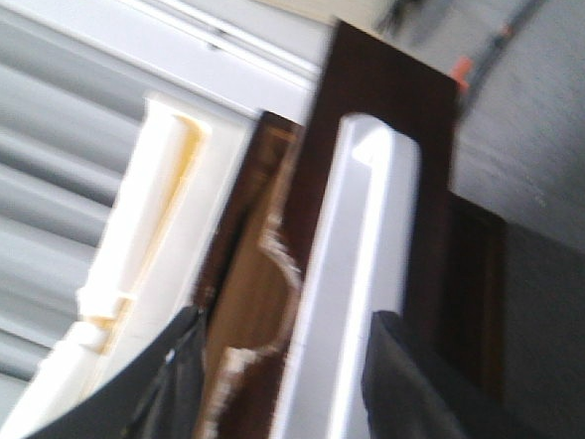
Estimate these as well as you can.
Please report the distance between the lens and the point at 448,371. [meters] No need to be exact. Approximately 0.09m.
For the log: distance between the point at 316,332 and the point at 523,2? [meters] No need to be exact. About 0.49m apart.
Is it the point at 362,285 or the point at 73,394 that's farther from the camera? My answer is the point at 73,394.
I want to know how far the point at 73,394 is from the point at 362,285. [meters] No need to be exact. Best guess: 0.17m.
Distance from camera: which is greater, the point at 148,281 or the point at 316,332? It's the point at 148,281.
